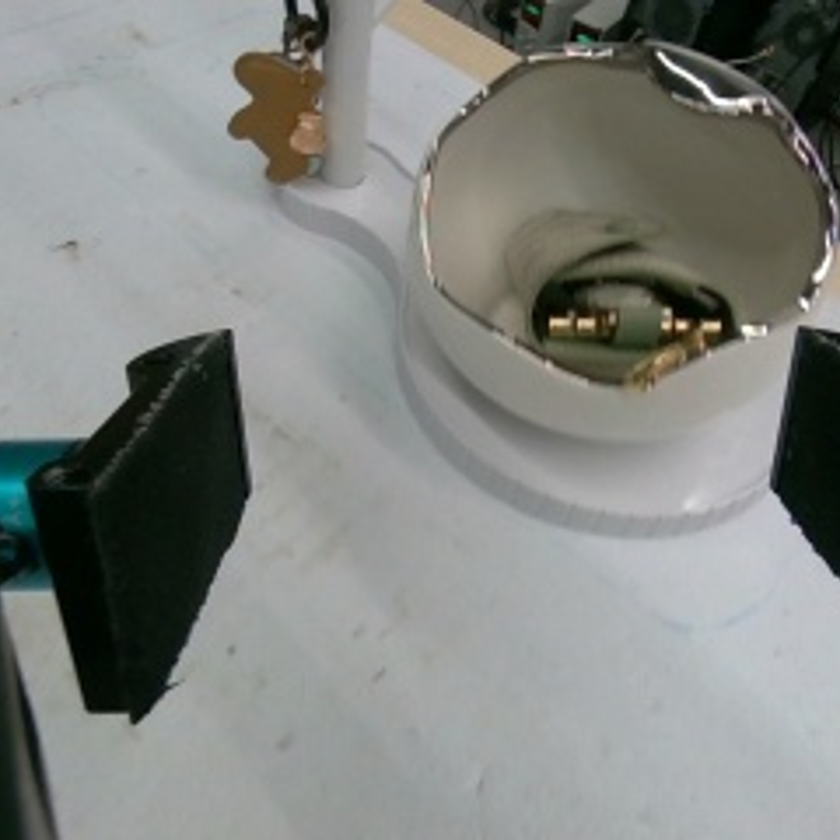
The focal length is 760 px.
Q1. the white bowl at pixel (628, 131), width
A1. Roughly 12.0 cm.

